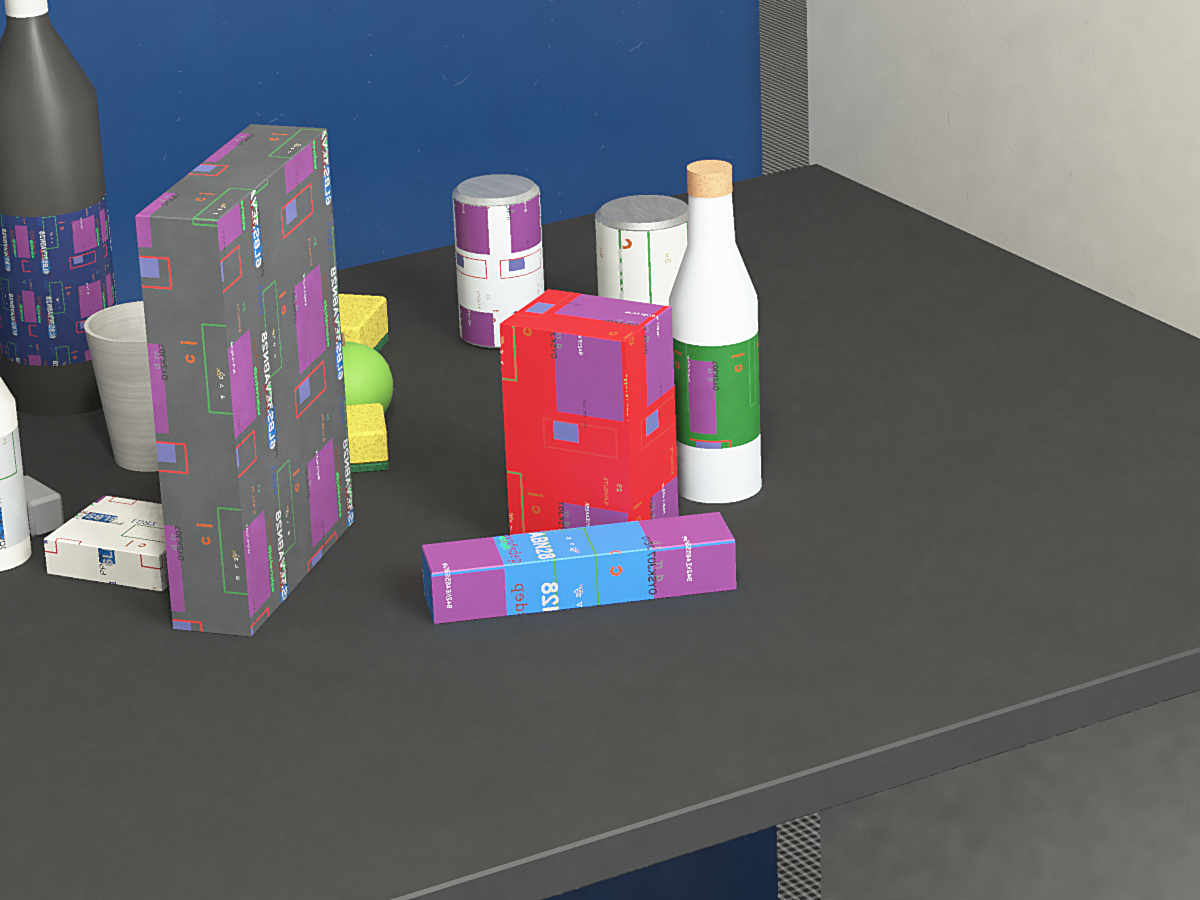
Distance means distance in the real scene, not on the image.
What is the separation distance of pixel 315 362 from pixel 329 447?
6.7cm

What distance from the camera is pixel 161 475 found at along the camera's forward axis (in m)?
2.26

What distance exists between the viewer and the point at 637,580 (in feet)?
7.58

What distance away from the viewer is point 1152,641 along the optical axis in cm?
223.4

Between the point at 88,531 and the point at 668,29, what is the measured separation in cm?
96.6

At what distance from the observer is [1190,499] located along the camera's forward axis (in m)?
2.43

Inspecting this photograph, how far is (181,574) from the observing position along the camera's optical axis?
2285 mm

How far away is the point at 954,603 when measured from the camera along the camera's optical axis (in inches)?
90.37

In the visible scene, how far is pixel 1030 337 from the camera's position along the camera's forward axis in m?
2.73

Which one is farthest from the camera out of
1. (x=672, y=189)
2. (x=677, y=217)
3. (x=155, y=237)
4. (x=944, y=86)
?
(x=672, y=189)

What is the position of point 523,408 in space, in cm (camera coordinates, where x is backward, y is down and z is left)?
(-235.3, -2.7, 5.0)

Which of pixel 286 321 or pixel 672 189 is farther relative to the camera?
pixel 672 189

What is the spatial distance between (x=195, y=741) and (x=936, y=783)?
1.18 meters

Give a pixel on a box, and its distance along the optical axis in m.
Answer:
[112,545], 2.365 m

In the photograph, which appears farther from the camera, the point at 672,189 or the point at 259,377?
the point at 672,189

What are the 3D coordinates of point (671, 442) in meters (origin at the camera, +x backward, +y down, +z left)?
(-2.385, -0.005, -0.047)

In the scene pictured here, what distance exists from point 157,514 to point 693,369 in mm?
372

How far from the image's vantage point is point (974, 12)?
2874mm
